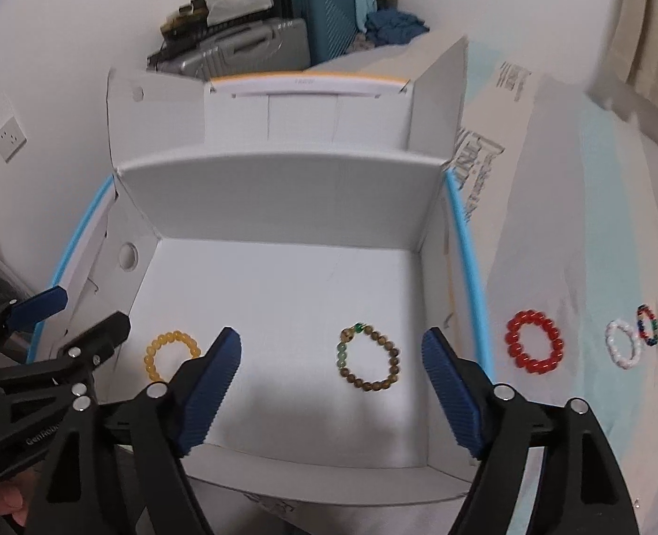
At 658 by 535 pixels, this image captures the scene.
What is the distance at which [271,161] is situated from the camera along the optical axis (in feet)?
0.747

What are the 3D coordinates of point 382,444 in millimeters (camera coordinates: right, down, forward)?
(44, 149, 207)

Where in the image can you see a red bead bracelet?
(534, 340)

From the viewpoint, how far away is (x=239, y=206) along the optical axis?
0.903ft

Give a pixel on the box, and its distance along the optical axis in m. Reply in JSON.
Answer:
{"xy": [280, 197], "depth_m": 0.262}

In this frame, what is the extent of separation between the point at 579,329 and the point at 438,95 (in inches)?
12.21

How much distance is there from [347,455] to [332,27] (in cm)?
104.7

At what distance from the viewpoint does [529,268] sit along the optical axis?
288 mm

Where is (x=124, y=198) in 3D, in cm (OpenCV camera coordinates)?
(-22.9, -7.5, 25.7)

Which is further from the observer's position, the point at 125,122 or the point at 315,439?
the point at 125,122

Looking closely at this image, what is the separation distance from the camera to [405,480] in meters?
0.146

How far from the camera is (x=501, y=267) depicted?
290 millimetres

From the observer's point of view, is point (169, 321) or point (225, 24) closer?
point (169, 321)

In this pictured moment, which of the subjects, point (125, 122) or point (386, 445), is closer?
point (386, 445)

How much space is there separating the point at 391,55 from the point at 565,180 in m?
0.647

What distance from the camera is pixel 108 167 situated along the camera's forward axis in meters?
0.227

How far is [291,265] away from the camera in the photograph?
30.4cm

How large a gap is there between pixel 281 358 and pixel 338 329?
0.193 feet

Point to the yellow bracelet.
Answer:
(172,354)

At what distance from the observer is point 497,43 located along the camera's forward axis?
0.690 meters
